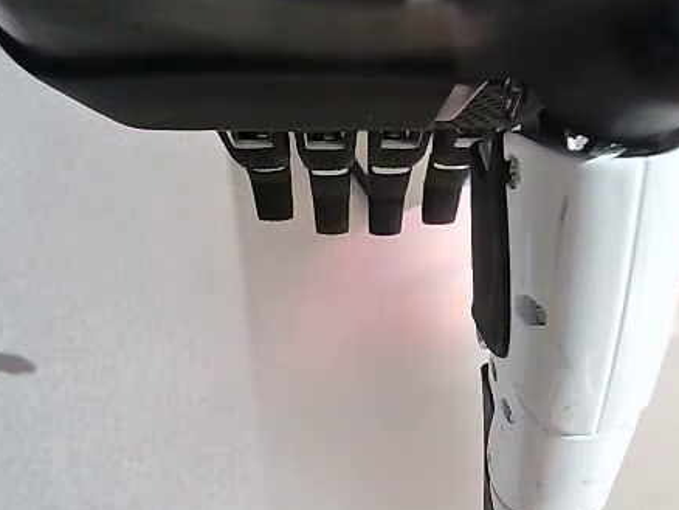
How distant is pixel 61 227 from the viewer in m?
0.627

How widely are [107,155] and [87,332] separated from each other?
0.805 feet

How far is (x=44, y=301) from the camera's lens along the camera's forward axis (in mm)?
587

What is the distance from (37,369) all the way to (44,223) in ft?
0.558

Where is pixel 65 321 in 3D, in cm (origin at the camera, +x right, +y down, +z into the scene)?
(-31.6, 7.8, 60.0)

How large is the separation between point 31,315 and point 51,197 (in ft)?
0.484

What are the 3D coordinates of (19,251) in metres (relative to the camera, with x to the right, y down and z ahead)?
(-0.356, -0.003, 0.580)

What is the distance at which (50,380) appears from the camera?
567 mm

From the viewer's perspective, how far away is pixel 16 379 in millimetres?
541

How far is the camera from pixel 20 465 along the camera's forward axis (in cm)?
52.2

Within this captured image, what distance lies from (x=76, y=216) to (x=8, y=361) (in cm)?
19.3

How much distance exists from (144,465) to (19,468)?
5.67 inches

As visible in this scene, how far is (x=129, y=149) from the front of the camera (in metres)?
0.736

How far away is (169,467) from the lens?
0.655m

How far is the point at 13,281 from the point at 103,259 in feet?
0.358

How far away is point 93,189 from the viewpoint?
67.6 cm

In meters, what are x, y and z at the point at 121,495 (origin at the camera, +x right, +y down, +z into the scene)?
(-0.252, 0.280, 0.595)

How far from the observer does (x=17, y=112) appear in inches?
24.71
